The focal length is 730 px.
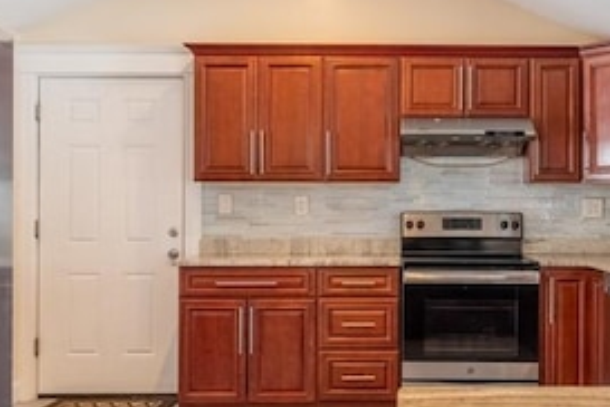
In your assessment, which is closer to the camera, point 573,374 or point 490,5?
point 573,374

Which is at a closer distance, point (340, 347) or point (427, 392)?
point (427, 392)

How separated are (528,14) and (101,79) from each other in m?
2.68

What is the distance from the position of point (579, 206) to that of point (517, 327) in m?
1.05

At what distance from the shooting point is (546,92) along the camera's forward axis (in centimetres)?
409

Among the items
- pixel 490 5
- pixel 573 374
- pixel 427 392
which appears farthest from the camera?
pixel 490 5

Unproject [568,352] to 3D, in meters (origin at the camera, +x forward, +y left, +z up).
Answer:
(3.68, -1.40, -0.79)

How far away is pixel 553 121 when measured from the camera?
4086 mm

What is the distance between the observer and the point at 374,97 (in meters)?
4.19

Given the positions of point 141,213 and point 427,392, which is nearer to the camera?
point 427,392

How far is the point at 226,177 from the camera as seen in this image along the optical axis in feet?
14.1

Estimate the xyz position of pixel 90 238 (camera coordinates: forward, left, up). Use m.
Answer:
(4.72, 1.29, -0.21)

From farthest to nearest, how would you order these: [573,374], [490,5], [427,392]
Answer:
[490,5] > [573,374] > [427,392]

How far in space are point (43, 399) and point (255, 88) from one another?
7.54 ft

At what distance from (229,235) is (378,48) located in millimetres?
1466

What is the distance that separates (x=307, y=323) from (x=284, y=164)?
0.93 m

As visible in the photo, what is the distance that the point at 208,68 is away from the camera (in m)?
4.29

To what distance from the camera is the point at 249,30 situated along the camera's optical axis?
4631mm

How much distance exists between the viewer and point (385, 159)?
416 cm

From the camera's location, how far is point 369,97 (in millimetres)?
4192

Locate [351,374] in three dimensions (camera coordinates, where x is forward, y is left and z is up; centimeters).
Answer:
(388, -26, -91)

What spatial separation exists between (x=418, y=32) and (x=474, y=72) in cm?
54

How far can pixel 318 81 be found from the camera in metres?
4.22
